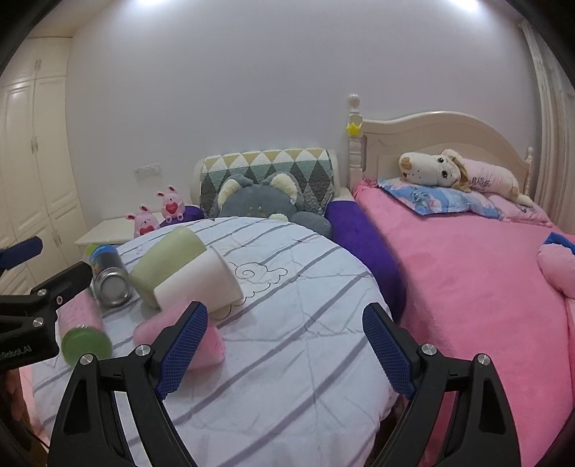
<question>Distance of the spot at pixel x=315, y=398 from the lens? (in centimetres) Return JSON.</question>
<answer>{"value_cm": 14.8}</answer>
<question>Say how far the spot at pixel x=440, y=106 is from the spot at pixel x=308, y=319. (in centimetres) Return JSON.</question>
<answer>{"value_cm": 143.9}</answer>
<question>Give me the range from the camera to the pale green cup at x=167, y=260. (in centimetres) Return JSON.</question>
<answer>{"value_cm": 25.2}</answer>
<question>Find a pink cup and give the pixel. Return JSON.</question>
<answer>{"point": [210, 343]}</answer>
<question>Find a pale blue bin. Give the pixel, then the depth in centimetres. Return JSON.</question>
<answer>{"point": null, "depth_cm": null}</answer>
